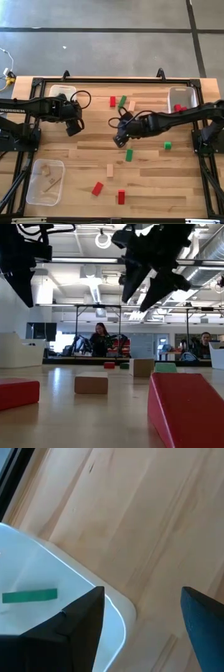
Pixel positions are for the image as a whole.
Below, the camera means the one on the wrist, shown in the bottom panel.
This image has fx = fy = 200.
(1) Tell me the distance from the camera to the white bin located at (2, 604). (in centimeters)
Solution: 28.2
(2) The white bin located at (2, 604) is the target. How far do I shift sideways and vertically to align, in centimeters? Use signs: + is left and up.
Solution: [18.7, -9.8]
